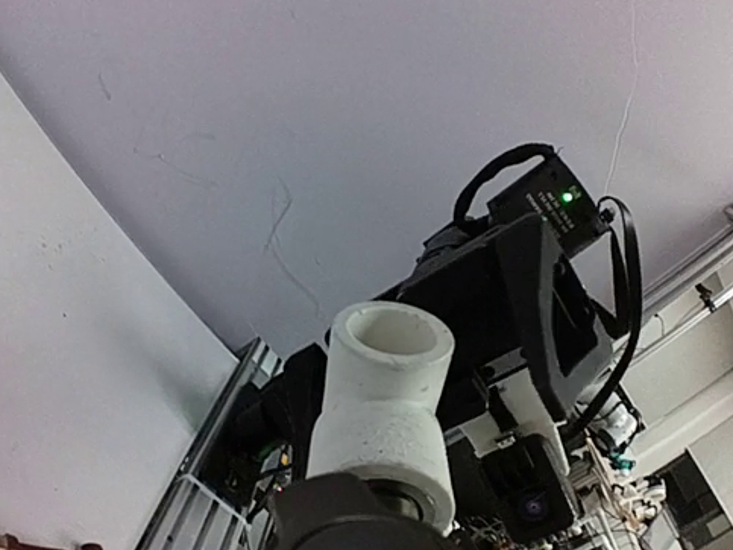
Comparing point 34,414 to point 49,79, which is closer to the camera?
point 34,414

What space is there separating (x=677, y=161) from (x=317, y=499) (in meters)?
0.730

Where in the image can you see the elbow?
(381, 415)

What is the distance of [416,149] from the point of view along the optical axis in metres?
0.662

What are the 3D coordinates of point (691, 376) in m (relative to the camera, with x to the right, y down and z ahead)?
(3.373, 1.039, 4.574)

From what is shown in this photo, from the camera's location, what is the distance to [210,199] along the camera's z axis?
2.318 feet

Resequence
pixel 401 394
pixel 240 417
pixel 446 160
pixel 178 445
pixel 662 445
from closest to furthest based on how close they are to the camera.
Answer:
pixel 401 394 → pixel 178 445 → pixel 240 417 → pixel 446 160 → pixel 662 445

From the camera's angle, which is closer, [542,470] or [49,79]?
[542,470]

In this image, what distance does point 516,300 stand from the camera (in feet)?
0.520

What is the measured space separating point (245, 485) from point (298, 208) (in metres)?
0.371

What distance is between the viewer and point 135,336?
605 mm

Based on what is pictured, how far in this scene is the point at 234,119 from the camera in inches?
26.32

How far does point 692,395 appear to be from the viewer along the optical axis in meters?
4.661

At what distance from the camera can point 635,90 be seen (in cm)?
59.9

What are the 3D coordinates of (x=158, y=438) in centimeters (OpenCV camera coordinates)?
(-23.6, 18.3, 53.3)

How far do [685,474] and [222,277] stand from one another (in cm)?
559.2

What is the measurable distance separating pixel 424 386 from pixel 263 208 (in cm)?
61.3

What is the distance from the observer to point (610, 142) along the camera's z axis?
2.062ft
